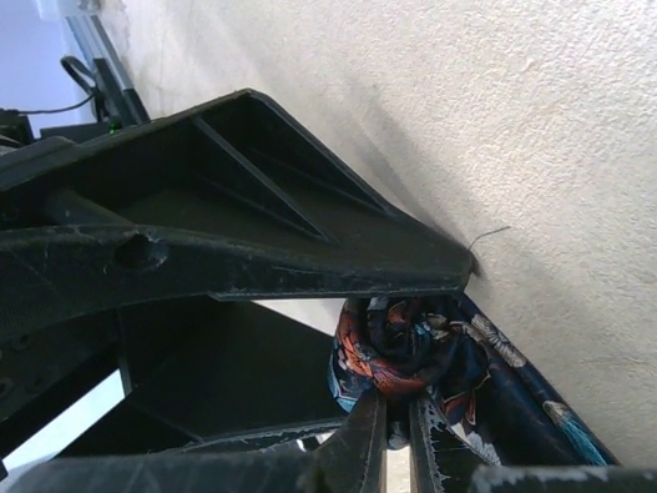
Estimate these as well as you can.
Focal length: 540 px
If you stretched a string from the spot at (x=451, y=236) straight to the spot at (x=309, y=395), how long would it be? Round it.
=> 0.07 m
How much extra distance from the camera does the spot at (x=180, y=86) have compared with the spot at (x=451, y=236)? Round it.
=> 0.20 m
How much distance separates the camera from the spot at (x=309, y=395)? Round it.
=> 0.17 m
I want to know how far the spot at (x=259, y=357) is from the spot at (x=180, y=86). Round it.
=> 0.23 m
How long would a straight line from the spot at (x=594, y=181) to the spot at (x=385, y=146) be? Round it.
=> 0.08 m
